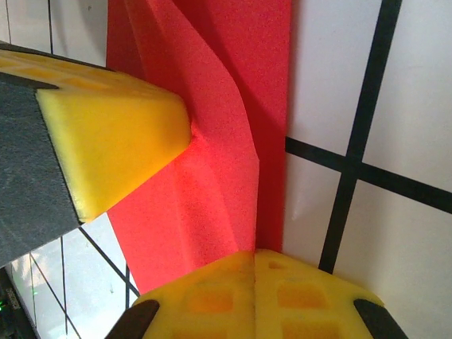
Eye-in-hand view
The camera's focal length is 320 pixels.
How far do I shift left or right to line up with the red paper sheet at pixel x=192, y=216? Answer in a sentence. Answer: To be in line with the red paper sheet at pixel x=192, y=216, the fingertips should slide 2.1 cm left.
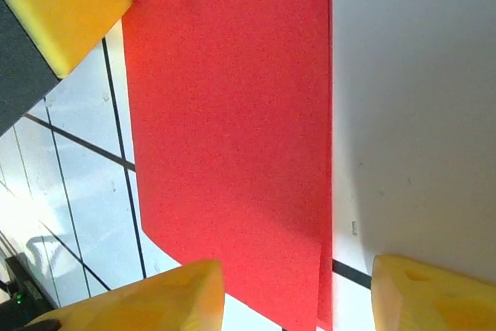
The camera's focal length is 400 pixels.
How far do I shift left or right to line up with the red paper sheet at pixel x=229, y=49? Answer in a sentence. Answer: To be in line with the red paper sheet at pixel x=229, y=49, the fingertips should slide 1.9 cm left.
